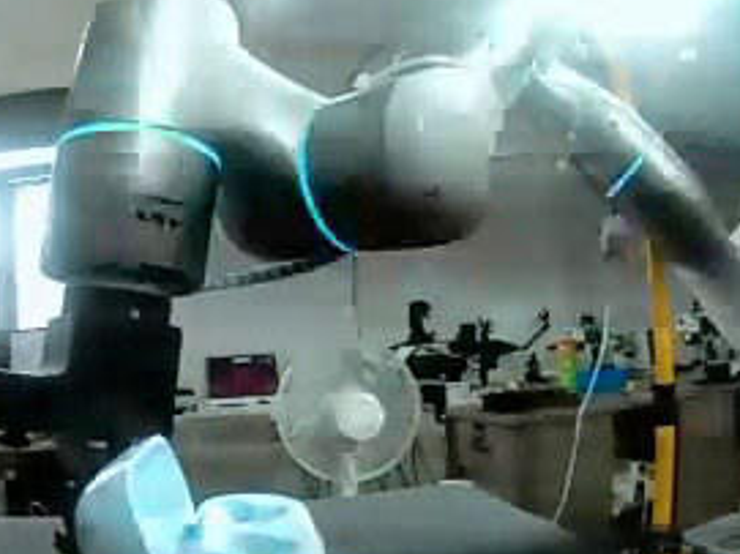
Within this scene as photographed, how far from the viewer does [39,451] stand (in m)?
1.833

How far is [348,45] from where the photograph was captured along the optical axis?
2.922m

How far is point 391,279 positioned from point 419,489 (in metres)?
2.258

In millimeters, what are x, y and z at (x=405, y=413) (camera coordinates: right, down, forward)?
(84, 301, 1263)

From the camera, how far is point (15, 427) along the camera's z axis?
0.755 ft

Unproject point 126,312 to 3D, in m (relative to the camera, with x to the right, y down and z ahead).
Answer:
(-0.122, 0.016, 0.271)

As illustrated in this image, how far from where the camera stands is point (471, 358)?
189.0 cm

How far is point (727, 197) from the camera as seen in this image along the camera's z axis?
3.670 meters

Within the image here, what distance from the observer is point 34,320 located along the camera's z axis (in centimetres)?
260.6

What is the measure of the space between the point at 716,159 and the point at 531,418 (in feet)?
10.861

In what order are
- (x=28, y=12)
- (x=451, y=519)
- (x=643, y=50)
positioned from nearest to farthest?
(x=451, y=519) < (x=28, y=12) < (x=643, y=50)

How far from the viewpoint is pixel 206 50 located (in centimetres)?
30.0

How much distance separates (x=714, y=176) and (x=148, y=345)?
4.412m

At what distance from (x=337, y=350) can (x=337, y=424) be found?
0.193 metres

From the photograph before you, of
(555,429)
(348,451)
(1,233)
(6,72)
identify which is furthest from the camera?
(1,233)

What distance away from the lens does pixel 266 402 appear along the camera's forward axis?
2.409 metres

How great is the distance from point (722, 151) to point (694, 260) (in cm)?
404.5

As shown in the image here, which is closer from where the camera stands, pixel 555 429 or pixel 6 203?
pixel 555 429

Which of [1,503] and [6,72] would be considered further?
[6,72]

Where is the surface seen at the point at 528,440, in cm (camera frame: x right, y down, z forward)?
(47.2, 45.3, 157.7)

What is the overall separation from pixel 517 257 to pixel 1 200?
286.7 cm

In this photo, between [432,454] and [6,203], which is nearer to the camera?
[432,454]

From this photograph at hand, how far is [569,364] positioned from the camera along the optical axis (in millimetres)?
1835
